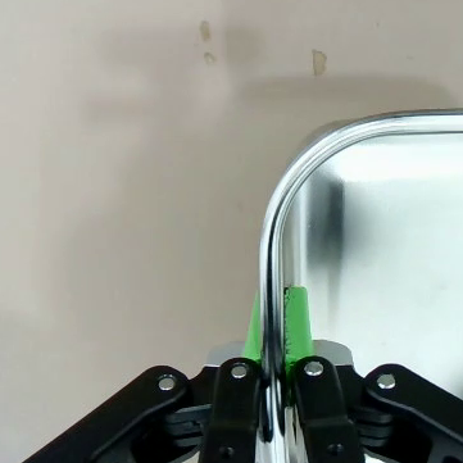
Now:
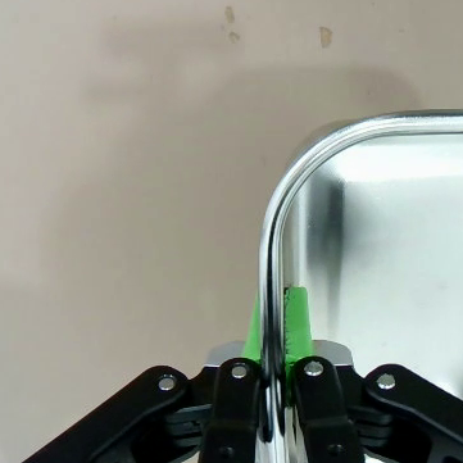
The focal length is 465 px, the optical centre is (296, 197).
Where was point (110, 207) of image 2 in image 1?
[66, 246]
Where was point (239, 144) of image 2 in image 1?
[212, 183]
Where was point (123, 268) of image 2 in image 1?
[81, 314]
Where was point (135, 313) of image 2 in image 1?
[94, 363]
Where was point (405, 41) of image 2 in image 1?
[415, 70]
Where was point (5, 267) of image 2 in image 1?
out of view
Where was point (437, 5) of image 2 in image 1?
[455, 28]
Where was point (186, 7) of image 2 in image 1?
[157, 18]
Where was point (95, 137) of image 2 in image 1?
[50, 166]
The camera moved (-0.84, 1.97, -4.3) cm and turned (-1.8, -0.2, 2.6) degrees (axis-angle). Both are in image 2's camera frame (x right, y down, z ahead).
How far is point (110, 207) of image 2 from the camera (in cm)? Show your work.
In image 1: (66, 246)
Lens distortion: too large to triangulate
Depth by eye ≈ 28.8 cm
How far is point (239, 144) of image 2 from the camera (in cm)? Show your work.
In image 1: (212, 183)
Lens distortion: small
Without the rotation = (212, 183) rotated by (1.8, 0.2, -2.6) degrees = (213, 172)
Disparity in y = 172 - 144 = 28 px
Pixels from centre = 172 - 197 = -25 px
Depth = (focal length · move down - pixels from centre · move ahead) / disparity = (465 · 1.97 - (-25) · (-4.3)) / 28 = (916.05 - 107.5) / 28 = 808.55 / 28 = 28.9 cm
